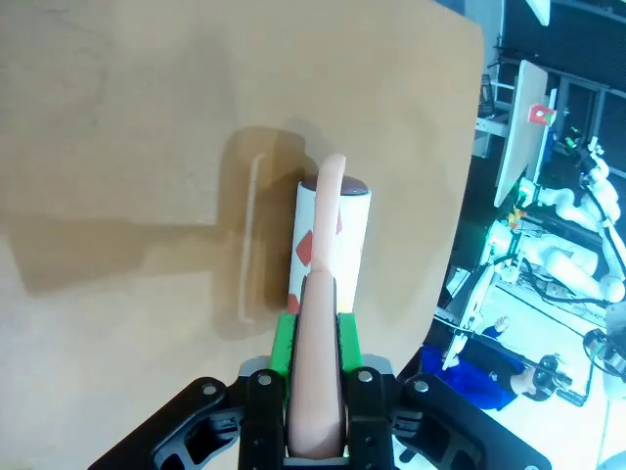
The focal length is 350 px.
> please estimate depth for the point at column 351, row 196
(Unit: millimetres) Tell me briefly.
178 mm.
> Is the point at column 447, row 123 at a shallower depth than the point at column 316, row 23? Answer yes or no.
no
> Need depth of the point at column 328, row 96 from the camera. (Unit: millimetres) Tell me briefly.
Depth: 203 mm.
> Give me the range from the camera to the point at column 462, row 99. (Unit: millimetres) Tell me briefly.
Depth: 387 mm.
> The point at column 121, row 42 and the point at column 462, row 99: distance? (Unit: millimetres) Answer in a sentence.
They're about 394 mm apart.
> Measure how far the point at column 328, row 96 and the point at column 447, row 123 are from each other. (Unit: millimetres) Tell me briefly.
Looks like 223 mm.
